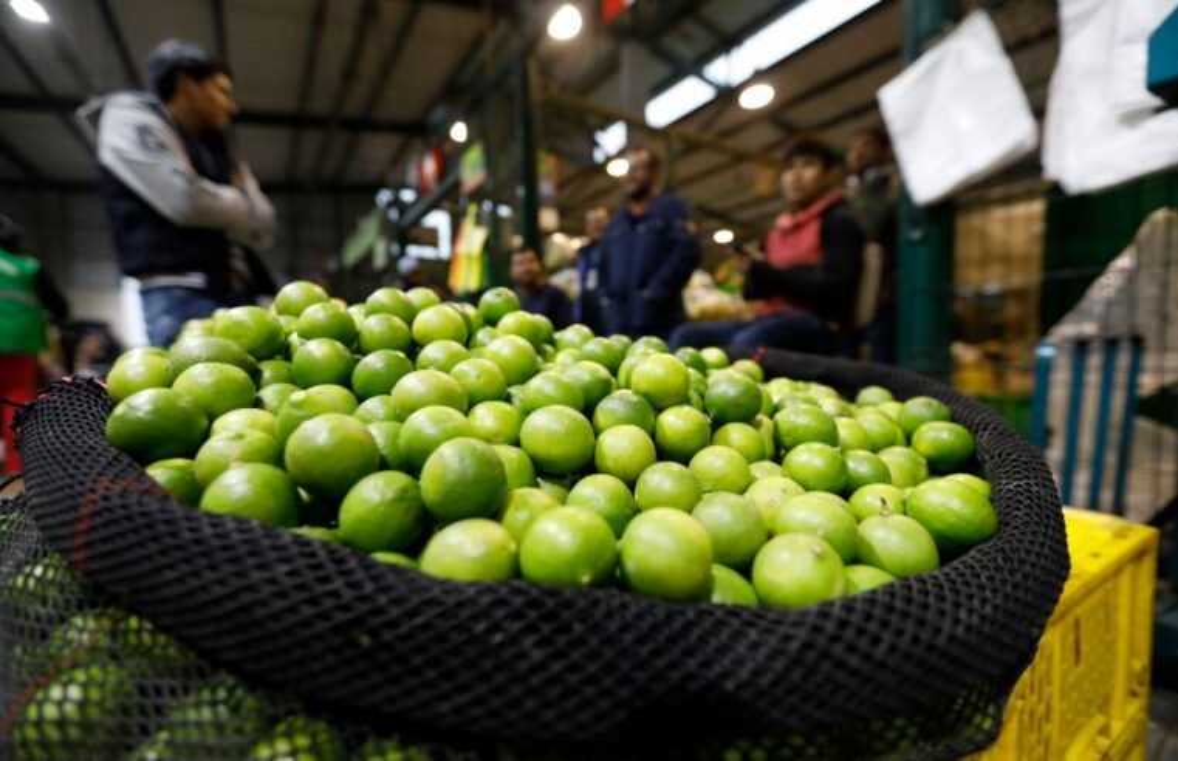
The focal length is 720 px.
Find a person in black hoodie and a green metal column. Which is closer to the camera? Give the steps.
Person in black hoodie: pixel (180, 192), depth ≈ 246.0 cm
Green metal column: pixel (525, 156), depth ≈ 427.9 cm
Depths: 246.0 < 427.9
Closer to the camera: person in black hoodie
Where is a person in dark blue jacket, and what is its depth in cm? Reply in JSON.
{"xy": [646, 254], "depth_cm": 360.9}
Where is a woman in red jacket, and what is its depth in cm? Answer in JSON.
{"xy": [796, 265], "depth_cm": 301.1}
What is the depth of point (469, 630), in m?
0.952
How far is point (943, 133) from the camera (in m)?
2.610
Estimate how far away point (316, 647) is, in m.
0.953
